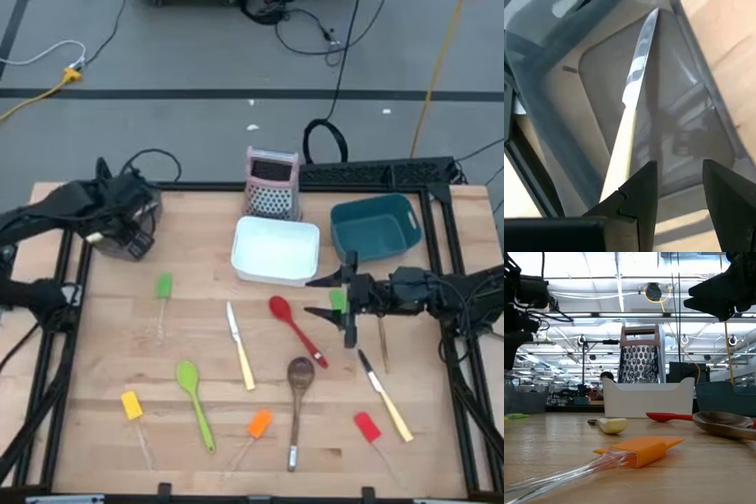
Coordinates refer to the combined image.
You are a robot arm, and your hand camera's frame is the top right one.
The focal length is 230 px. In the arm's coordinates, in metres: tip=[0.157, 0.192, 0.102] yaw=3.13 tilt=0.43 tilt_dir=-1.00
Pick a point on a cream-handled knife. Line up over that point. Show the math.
Cream-handled knife: pixel (631, 105)
Where the gripper would land: (696, 149)
Offset right in the picture ≈ -0.050 m
Offset up in the picture ≈ 0.039 m
Picture right, in the arm's axes = (cos(yaw), sin(yaw)) = (cos(3.13), sin(3.13)) = (-1.000, 0.012)
Picture up, in the arm's axes = (-sin(yaw), cos(yaw)) = (-0.012, -1.000)
Move = offset right × picture right + offset up × picture up = -0.050 × (-1.000, 0.012) + 0.039 × (-0.012, -1.000) = (0.050, -0.040) m
New position = tip + move = (0.157, 0.192) + (0.050, -0.040) = (0.207, 0.152) m
Length of the move = √(0.050² + (-0.040)²) = 0.064 m
Lined up before the move (within 0.02 m)? 0.064 ≥ 0.02, so no
